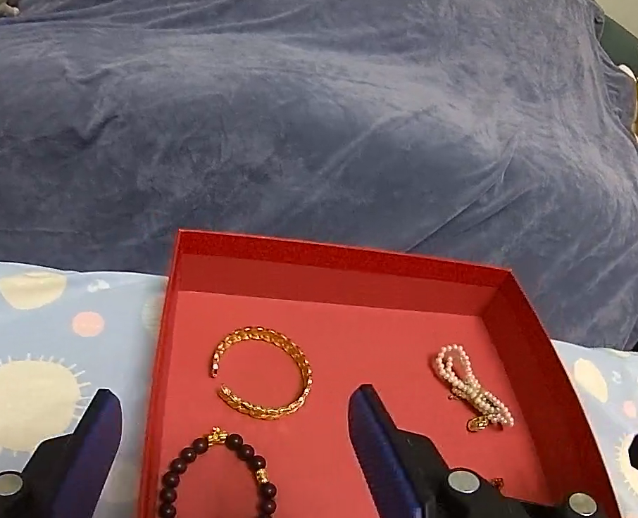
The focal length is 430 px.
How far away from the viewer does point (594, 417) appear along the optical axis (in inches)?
11.43

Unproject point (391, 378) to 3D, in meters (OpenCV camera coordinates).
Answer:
(0.047, 0.073, 0.265)

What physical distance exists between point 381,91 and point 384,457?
74.1cm

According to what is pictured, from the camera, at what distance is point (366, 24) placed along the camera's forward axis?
2.994ft

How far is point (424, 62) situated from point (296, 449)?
0.960m

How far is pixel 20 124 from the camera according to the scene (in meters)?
0.554

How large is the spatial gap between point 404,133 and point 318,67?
206 mm

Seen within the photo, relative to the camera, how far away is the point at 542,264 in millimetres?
797

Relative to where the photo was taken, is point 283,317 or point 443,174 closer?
point 283,317

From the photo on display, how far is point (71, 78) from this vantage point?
56.7cm

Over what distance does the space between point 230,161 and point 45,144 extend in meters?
0.304

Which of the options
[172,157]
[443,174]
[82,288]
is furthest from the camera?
[443,174]

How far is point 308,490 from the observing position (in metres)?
0.195

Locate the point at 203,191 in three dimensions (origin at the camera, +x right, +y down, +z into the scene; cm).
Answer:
(-17.6, -10.7, 65.6)

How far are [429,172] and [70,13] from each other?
2.762 ft

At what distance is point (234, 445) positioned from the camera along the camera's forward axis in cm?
19.9

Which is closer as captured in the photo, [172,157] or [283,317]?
[283,317]

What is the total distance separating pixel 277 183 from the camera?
0.669m

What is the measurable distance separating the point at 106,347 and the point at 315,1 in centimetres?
92.9

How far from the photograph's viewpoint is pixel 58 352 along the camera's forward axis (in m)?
0.209

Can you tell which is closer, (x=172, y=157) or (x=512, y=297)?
(x=512, y=297)

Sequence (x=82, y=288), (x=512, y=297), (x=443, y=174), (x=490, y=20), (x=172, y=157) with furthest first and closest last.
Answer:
(x=490, y=20), (x=443, y=174), (x=172, y=157), (x=512, y=297), (x=82, y=288)

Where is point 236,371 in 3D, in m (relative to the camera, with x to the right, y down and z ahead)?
(-0.046, 0.063, 0.236)
